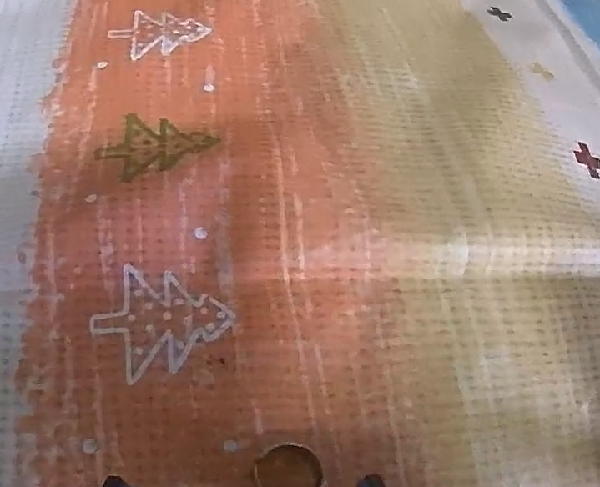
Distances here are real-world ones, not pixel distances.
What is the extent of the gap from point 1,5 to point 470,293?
0.243m

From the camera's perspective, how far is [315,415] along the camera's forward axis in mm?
137

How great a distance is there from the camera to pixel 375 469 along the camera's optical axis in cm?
13.3

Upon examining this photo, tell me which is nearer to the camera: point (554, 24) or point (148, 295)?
point (148, 295)

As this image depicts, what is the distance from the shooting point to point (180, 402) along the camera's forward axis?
13.3 cm

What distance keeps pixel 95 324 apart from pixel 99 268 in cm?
1.8

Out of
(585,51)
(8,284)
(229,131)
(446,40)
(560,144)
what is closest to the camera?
(8,284)

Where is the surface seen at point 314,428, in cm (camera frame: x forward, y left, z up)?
(13.6, -0.4, -5.1)

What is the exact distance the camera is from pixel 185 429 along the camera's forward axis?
0.422ft

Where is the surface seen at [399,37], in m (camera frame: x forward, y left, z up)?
(0.233, -0.049, 0.101)

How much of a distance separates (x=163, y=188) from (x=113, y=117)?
0.128 ft

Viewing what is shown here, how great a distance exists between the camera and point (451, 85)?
0.220 metres

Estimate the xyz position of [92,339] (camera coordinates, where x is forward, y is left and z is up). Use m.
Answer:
(0.135, 0.059, -0.026)

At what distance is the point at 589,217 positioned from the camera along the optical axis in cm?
19.6

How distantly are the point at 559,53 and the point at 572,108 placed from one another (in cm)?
5.5

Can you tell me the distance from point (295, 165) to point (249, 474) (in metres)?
0.103

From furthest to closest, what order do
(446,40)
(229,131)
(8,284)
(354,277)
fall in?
(446,40) > (229,131) > (354,277) > (8,284)

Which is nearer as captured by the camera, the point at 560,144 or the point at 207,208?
the point at 207,208

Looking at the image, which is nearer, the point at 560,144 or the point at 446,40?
the point at 560,144

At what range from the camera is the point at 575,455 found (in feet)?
0.474

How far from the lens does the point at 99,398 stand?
0.127 metres

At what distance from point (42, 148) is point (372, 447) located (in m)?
0.147

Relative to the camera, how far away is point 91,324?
0.137 meters
